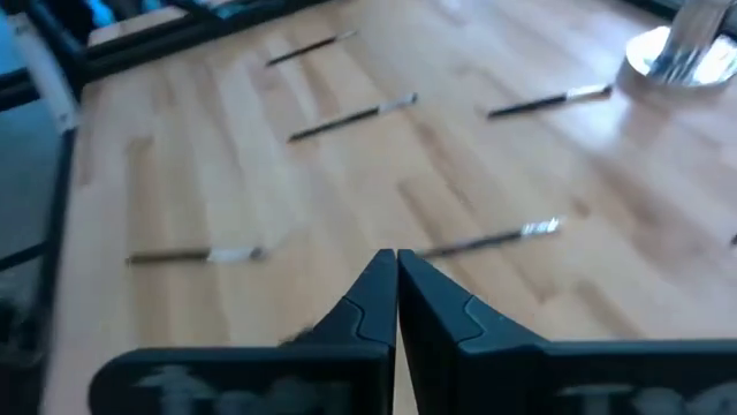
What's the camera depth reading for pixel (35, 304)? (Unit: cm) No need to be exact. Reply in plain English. Roughly 32 cm from the viewpoint.
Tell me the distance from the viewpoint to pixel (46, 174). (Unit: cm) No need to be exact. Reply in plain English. Close to 44 cm.
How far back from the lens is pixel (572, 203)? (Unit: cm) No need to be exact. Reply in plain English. I'd say 32 cm.
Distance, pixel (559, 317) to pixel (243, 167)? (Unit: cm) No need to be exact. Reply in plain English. Roughly 32 cm.
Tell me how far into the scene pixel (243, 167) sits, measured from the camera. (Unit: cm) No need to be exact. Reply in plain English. Pixel (243, 167) sits about 40 cm away.
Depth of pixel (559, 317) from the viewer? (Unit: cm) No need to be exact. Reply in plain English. Depth: 27 cm.
